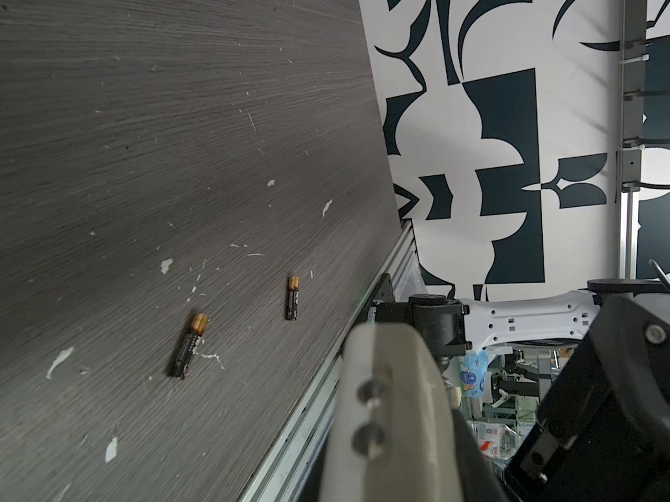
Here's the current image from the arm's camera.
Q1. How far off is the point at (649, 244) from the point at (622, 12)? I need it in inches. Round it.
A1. roughly 16 inches

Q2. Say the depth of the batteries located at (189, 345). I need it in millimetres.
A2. roughly 280 millimetres

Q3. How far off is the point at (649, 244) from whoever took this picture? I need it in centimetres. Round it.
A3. roughly 60 centimetres

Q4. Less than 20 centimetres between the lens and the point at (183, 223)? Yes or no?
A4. no

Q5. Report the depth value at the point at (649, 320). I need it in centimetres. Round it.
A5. roughly 12 centimetres

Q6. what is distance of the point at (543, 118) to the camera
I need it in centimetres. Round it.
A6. roughly 60 centimetres

